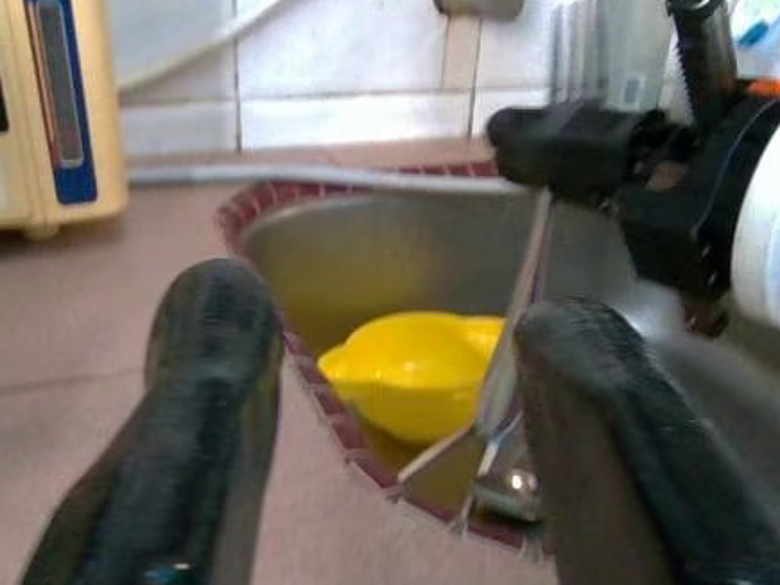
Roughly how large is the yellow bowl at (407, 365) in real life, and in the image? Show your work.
Real span: about 9.5 cm
Endpoints: (344, 345), (479, 388)
Span in pixels = sqrt((479 - 344)^2 + (388 - 345)^2) = 142 px
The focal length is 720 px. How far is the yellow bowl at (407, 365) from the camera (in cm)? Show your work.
Distance from the camera = focal length * real span / span in pixels = 720 * 9.5 / 142 = 48.2 cm
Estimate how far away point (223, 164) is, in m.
0.490
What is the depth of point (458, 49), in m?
0.554
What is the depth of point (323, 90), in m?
0.527
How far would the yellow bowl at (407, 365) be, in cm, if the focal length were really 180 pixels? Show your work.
Distance from the camera = focal length * real span / span in pixels = 180 * 9.5 / 142 = 12.0 cm
